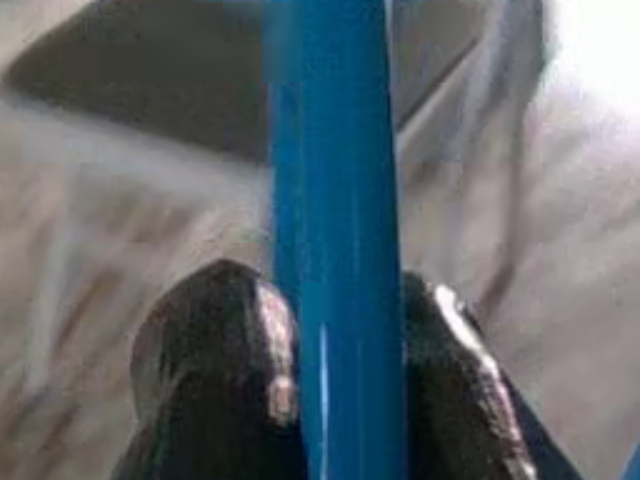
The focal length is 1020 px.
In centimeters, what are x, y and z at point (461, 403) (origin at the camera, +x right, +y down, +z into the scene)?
(1.0, 1.2, 7.4)

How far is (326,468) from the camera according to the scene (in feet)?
0.21

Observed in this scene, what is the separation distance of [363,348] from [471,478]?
0.43 inches

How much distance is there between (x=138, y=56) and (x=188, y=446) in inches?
33.51

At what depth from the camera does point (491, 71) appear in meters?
0.87

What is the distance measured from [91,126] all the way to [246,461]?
0.79 m

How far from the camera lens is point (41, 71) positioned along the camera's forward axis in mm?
874

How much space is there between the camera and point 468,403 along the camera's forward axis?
0.244ft

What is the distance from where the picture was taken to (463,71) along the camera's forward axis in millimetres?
869

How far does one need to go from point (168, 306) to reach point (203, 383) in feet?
0.05

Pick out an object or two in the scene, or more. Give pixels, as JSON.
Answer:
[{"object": "blue hanger", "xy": [333, 158]}]

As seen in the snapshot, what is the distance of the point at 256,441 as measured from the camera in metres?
0.07

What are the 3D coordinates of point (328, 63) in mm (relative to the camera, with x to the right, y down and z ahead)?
(0, -13, 76)

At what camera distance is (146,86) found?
2.803 feet

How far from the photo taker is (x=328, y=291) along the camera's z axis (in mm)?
69
